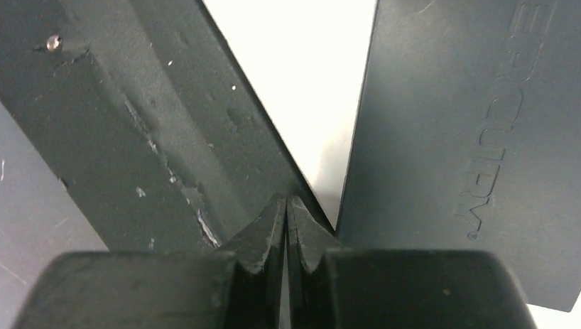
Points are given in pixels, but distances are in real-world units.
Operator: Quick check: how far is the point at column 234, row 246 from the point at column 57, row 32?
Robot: 157 mm
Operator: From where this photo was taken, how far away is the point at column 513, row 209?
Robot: 125 mm
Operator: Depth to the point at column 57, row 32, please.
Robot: 157 mm
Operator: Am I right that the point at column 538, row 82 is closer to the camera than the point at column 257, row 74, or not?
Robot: yes
